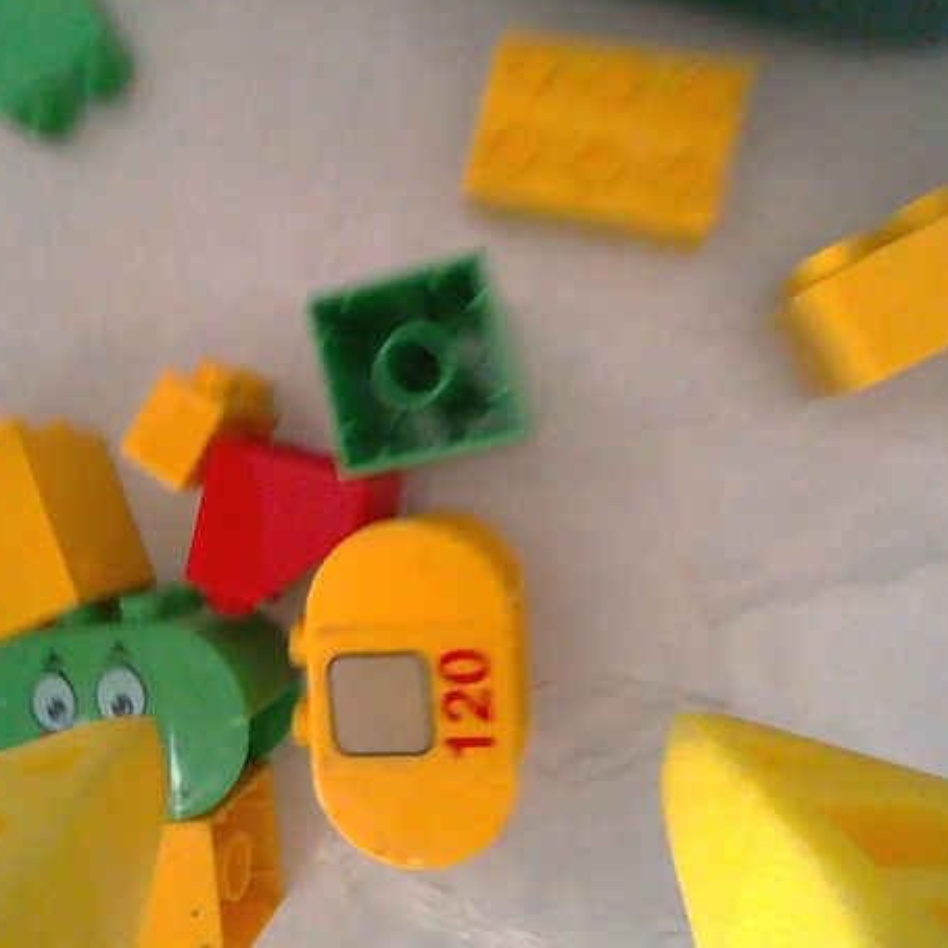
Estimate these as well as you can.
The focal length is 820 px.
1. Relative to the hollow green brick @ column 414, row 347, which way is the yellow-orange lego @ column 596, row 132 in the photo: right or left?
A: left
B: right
B
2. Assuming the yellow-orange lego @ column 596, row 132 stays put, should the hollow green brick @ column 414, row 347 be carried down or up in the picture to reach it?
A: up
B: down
A
